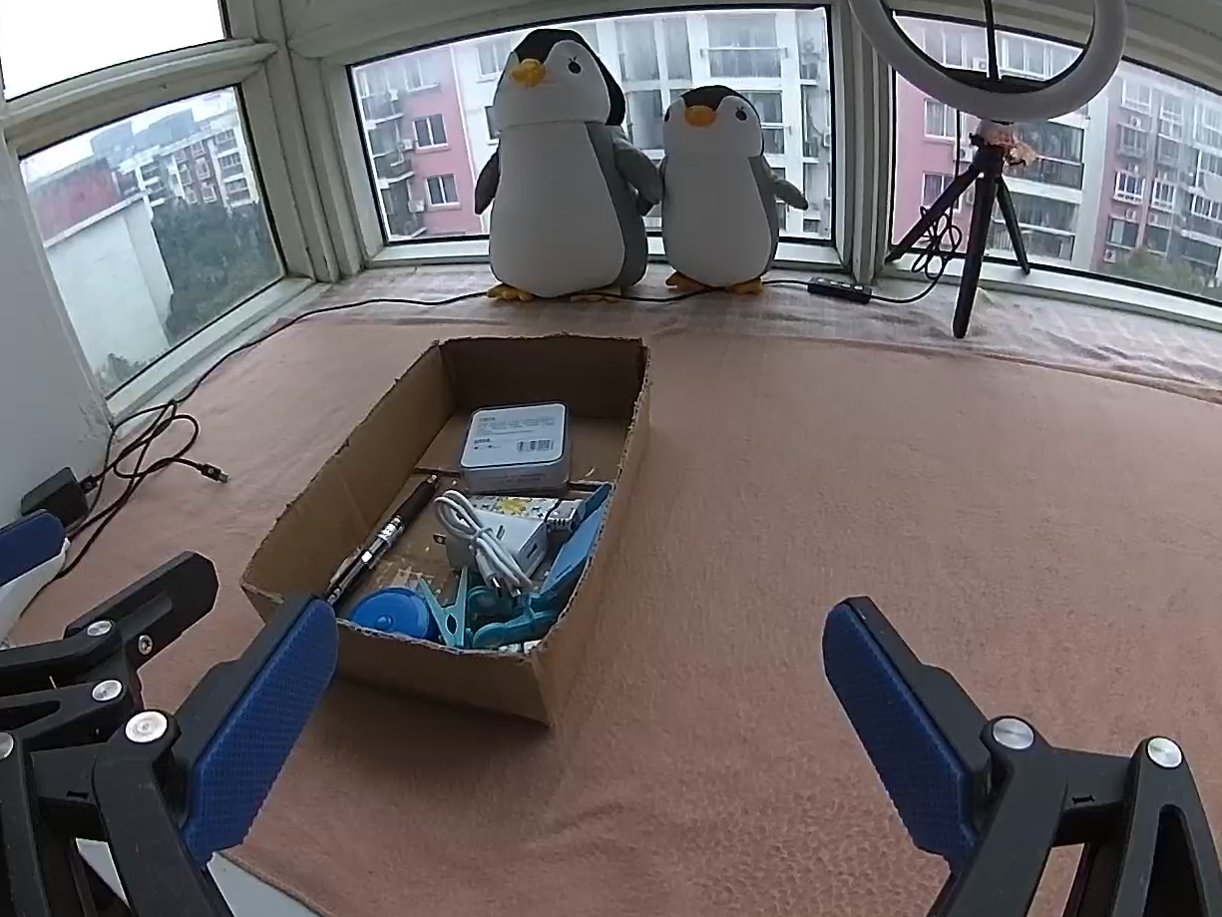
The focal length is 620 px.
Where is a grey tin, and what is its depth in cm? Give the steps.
Location: (518, 444)
Opposite edges: (463, 448), (571, 448)
Span in pixels = 571 − 463 = 108 px
Real span ≈ 7.1 cm
Distance = focal length × real span ÷ span in pixels = 620 × 7.1 ÷ 108 = 40.8 cm
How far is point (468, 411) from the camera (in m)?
0.486
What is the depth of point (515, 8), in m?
0.594
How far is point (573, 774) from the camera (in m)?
0.239
